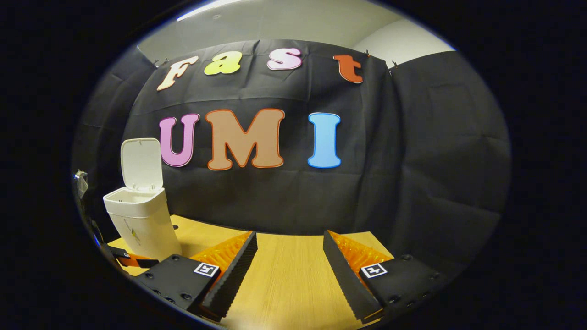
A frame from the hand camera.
the surface at (280, 253) depth value ... 47.7 centimeters.
the surface at (308, 131)–the surface at (370, 163) distance ... 33.3 centimeters.
distance camera to the surface at (321, 240) ... 57.4 centimeters.
